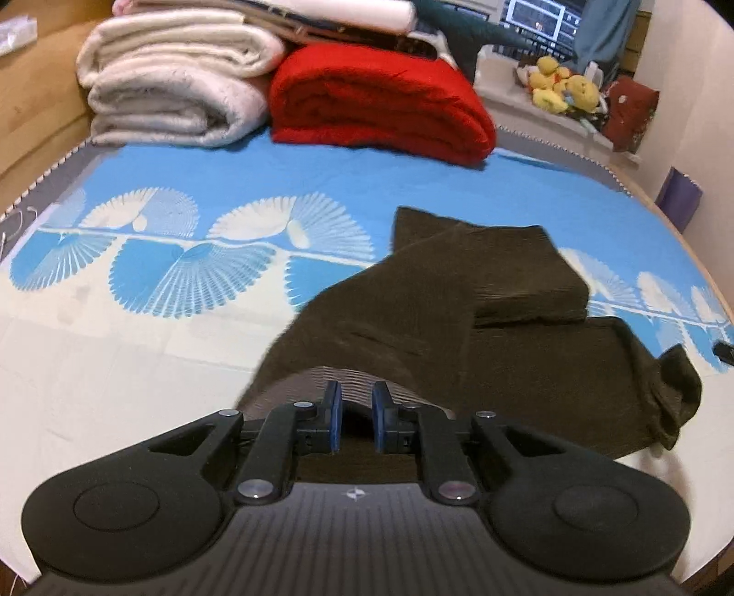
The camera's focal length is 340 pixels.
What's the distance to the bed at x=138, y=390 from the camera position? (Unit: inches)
12.8
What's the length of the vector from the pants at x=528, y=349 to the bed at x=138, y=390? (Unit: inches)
19.6
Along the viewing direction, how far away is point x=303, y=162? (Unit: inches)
28.6
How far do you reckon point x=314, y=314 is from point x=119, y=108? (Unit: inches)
31.8
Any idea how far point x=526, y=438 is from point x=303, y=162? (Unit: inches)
30.0
